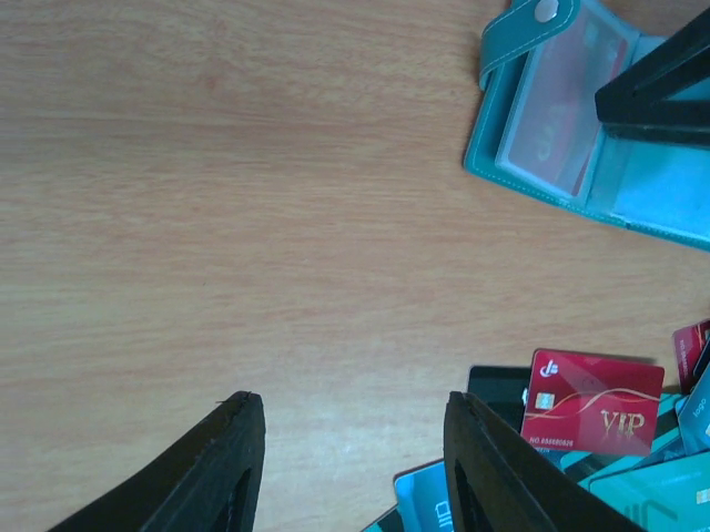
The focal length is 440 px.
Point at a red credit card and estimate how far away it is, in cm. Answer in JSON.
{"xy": [592, 403], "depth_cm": 24.3}
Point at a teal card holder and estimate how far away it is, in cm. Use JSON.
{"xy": [540, 144], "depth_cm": 21.0}
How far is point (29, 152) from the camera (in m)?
0.17
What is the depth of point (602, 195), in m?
0.23
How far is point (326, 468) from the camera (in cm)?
21.4
